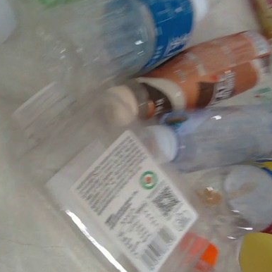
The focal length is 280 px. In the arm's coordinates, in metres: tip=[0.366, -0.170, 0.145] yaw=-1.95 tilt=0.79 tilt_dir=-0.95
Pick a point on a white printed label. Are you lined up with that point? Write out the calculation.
White printed label: at (124, 210)
Going straight down, the gripper lands at: (19, 222)
Gap right in the image ≈ 0.056 m
Gap up in the image ≈ 0.008 m
Image right, in the arm's axes = (cos(yaw), sin(yaw)) = (cos(-1.95), sin(-1.95)) = (-0.370, -0.929)
Image up, in the arm's axes = (-sin(yaw), cos(yaw)) = (0.929, -0.370)
Move = gap right × image right + gap up × image up = 0.056 × (-0.370, -0.929) + 0.008 × (0.929, -0.370) = (-0.013, -0.055) m
Goal = tip + move = (0.366, -0.170) + (-0.013, -0.055) = (0.353, -0.225) m
Length of the move = √((-0.013)² + (-0.055)²) = 0.057 m
Lined up (within 0.02 m)? 0.057 ≥ 0.02, so no
